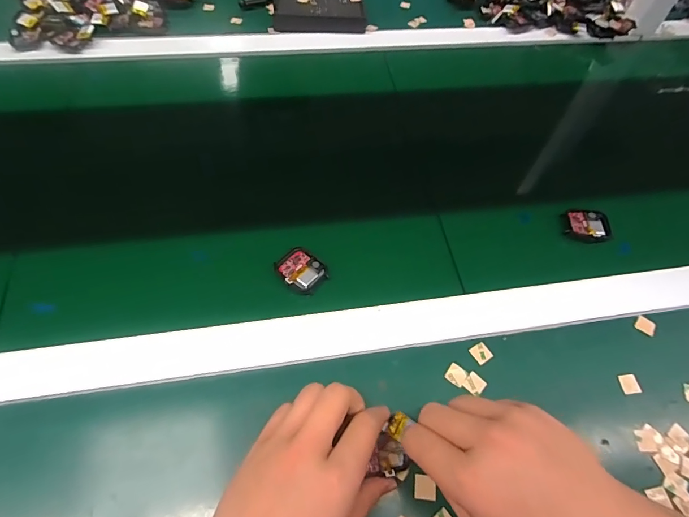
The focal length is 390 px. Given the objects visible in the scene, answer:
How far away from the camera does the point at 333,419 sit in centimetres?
24.7

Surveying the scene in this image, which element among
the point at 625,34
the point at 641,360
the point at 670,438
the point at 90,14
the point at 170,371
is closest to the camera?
the point at 670,438

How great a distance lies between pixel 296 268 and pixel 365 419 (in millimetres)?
158

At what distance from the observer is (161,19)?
0.566 m

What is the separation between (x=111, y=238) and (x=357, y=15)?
0.501 meters

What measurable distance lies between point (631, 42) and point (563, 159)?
0.241 metres

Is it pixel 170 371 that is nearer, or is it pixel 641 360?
pixel 641 360

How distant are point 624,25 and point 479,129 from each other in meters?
0.366

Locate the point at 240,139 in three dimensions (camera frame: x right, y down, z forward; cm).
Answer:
(-18.7, -21.3, 70.4)

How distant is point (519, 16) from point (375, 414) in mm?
658

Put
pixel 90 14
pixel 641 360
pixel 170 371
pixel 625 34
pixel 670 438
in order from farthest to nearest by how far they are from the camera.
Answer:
1. pixel 170 371
2. pixel 625 34
3. pixel 90 14
4. pixel 641 360
5. pixel 670 438

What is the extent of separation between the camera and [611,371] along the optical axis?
335 millimetres

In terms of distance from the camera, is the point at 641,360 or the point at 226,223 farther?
the point at 226,223

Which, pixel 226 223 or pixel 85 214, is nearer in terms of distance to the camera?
pixel 85 214

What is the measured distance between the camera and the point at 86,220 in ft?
1.847

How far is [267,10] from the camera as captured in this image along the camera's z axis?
0.605 m

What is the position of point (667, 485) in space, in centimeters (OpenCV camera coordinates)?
(24.4, 17.1, 29.1)

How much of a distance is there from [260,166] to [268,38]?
0.234 m

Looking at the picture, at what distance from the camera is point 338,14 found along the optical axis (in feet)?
1.937

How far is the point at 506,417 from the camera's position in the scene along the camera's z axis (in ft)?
0.725

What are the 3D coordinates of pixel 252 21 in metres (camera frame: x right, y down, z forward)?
(-0.138, -0.356, 0.590)

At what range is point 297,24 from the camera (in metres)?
0.588

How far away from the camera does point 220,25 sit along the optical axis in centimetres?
58.1
